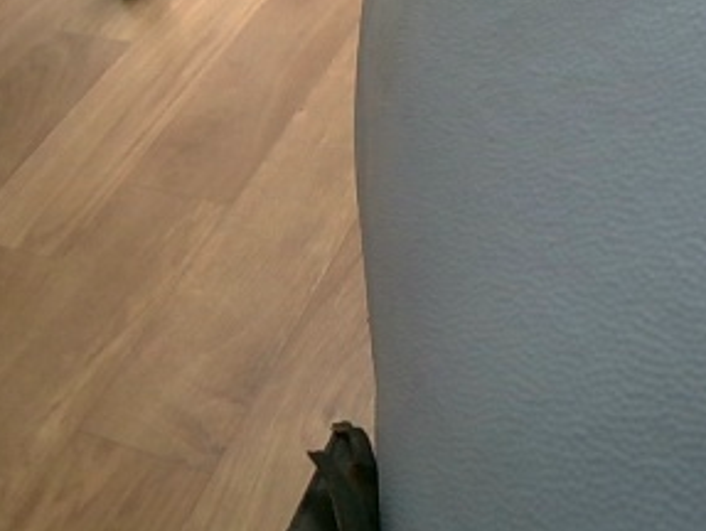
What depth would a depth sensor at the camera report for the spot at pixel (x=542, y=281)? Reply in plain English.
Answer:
From the viewpoint of this photo, the spot at pixel (x=542, y=281) is 70 mm away.
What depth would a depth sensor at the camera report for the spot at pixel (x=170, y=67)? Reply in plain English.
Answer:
From the viewpoint of this photo, the spot at pixel (x=170, y=67) is 1002 mm away.
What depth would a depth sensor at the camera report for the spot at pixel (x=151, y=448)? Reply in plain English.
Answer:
From the viewpoint of this photo, the spot at pixel (x=151, y=448) is 672 mm away.
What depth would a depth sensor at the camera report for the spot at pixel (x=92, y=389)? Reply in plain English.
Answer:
From the viewpoint of this photo, the spot at pixel (x=92, y=389) is 713 mm away.
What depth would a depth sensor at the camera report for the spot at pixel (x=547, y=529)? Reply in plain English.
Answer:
From the viewpoint of this photo, the spot at pixel (x=547, y=529) is 67 mm away.
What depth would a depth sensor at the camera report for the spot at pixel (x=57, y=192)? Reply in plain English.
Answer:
From the viewpoint of this photo, the spot at pixel (x=57, y=192) is 873 mm away.
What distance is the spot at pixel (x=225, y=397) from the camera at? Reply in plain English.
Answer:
The depth of the spot at pixel (x=225, y=397) is 697 mm.
